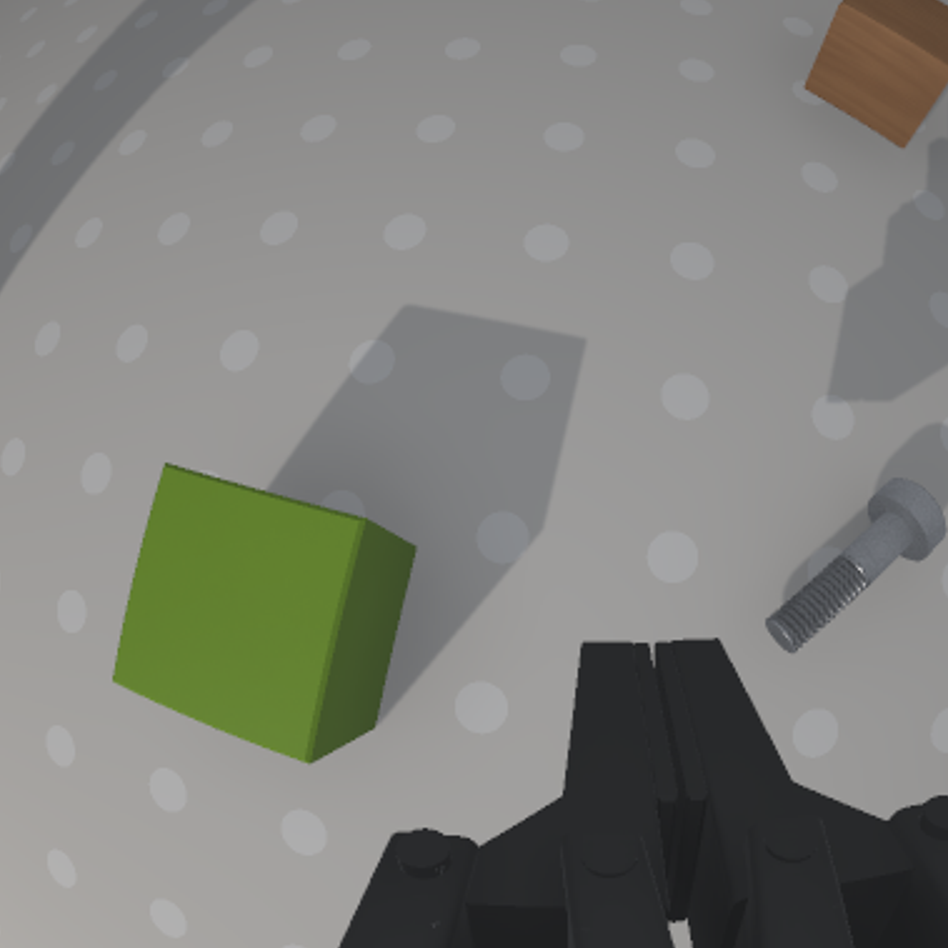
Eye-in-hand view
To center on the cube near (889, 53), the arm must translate right.
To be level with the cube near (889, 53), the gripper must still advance 13 centimeters.
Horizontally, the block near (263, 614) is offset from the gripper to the left.
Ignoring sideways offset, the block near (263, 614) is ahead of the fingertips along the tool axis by 3 centimeters.
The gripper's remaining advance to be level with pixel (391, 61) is 17 centimeters.
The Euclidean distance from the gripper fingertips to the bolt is 9 centimeters.
